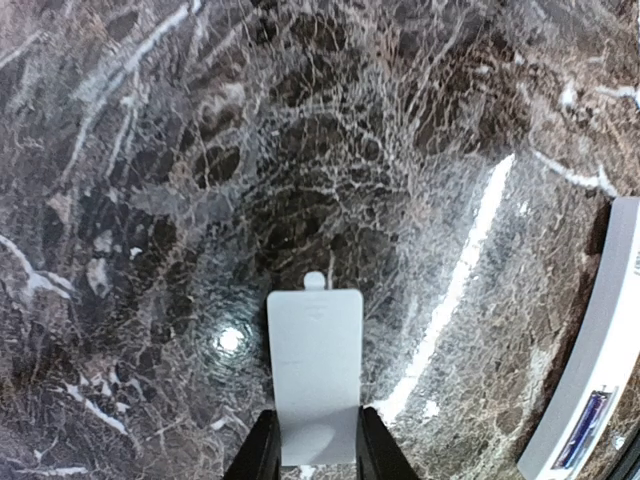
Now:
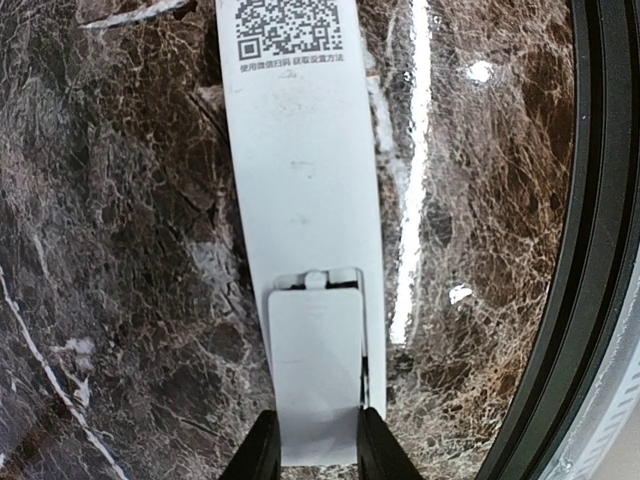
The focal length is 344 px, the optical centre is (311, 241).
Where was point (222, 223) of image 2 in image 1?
[557, 342]
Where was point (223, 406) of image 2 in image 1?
[471, 468]
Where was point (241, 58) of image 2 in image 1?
[635, 267]
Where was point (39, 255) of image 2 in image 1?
[407, 316]
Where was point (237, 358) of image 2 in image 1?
[509, 432]
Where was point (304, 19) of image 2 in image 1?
out of view
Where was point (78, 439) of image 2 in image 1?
out of view
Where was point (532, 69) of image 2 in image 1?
out of view
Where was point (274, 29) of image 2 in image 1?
out of view
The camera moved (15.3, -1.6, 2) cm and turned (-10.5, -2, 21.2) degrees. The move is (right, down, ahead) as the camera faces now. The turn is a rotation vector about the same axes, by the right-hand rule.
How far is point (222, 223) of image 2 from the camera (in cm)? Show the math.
Match in image 1: (557, 342)
Lens distortion: too large to triangulate
Depth by eye: about 10.6 cm
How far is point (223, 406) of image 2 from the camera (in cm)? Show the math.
Match in image 1: (471, 468)
Lens distortion: too large to triangulate
Depth by eye: about 12.6 cm
